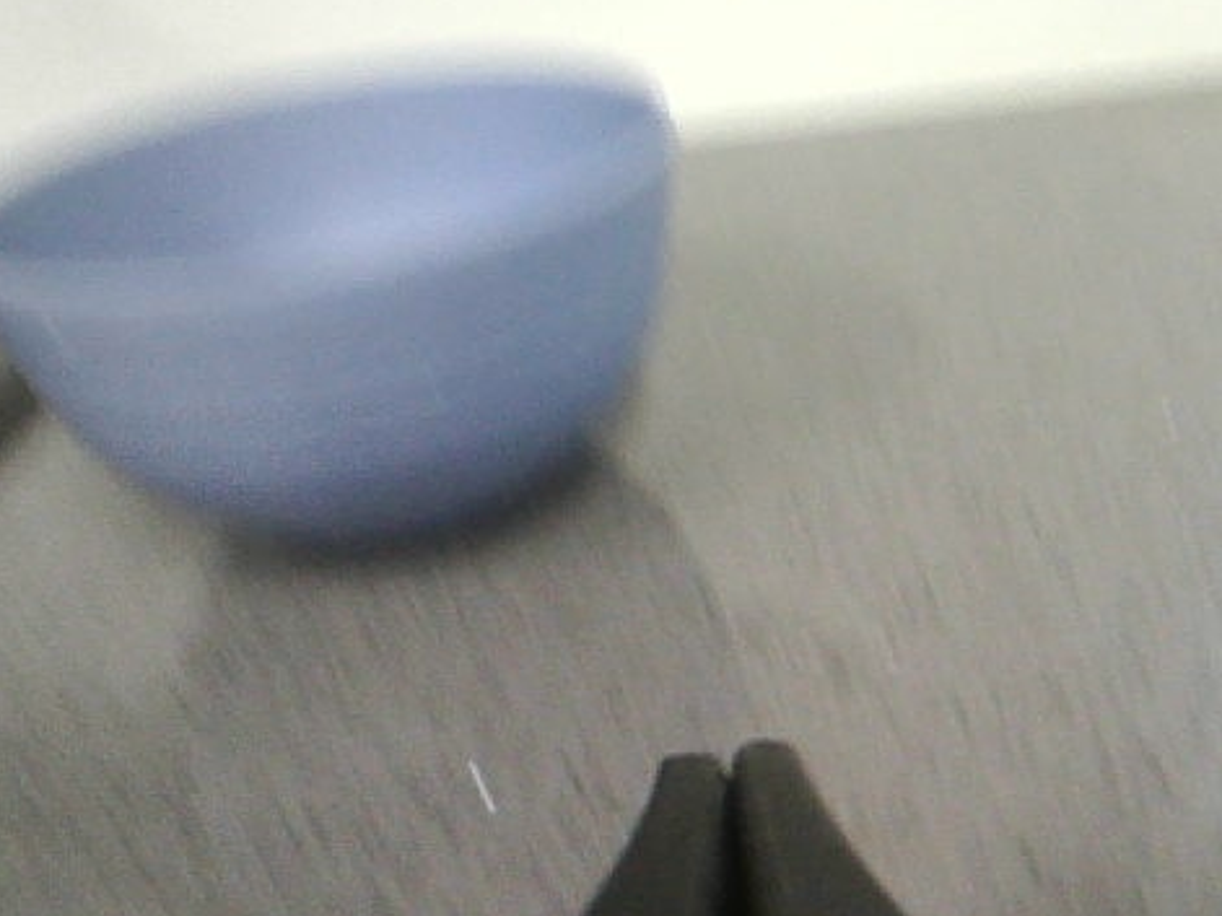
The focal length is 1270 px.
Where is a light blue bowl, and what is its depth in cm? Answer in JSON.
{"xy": [338, 315], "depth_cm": 21.4}
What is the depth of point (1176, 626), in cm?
23.0
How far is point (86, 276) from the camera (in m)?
0.302
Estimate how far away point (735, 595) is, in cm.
25.3
